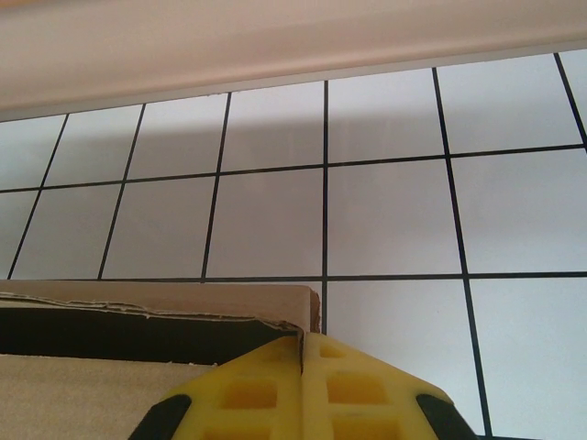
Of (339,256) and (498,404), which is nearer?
(498,404)

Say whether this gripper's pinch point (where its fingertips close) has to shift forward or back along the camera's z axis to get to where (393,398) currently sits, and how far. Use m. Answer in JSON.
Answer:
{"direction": "back", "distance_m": 0.031}

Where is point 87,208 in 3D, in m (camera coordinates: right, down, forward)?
(-0.201, -0.015, 0.352)

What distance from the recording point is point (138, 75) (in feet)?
1.31

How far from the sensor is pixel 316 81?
14.03 inches

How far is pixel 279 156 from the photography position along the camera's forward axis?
0.33 m

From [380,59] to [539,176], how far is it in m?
0.18

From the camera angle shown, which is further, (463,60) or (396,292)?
(463,60)

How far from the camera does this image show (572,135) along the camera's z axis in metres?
0.28

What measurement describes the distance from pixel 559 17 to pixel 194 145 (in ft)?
1.13

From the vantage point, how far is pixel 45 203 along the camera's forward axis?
0.37 metres

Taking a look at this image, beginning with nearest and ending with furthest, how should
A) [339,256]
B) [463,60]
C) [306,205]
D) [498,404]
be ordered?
[498,404] → [339,256] → [306,205] → [463,60]

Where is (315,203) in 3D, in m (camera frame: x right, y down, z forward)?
(0.018, -0.017, 0.302)

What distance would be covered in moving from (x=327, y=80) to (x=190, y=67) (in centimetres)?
15.1

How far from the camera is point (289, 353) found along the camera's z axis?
8.0 centimetres

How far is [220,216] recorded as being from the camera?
1.038 ft

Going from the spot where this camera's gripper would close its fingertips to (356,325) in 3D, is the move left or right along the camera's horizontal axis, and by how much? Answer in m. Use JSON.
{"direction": "right", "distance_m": 0.043}

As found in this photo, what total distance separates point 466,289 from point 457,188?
80mm

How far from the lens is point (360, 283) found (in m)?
0.27

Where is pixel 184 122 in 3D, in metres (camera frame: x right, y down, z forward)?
(-0.111, -0.104, 0.371)

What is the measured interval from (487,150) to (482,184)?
3.2 cm

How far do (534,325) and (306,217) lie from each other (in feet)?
0.57

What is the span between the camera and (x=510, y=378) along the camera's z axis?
22.4 centimetres

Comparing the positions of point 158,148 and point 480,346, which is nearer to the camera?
point 480,346

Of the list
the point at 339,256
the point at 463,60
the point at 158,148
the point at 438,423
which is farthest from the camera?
the point at 158,148

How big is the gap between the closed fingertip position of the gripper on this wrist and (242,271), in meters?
0.20

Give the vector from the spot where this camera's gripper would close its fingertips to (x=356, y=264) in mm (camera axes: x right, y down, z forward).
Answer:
(46, -4, 181)
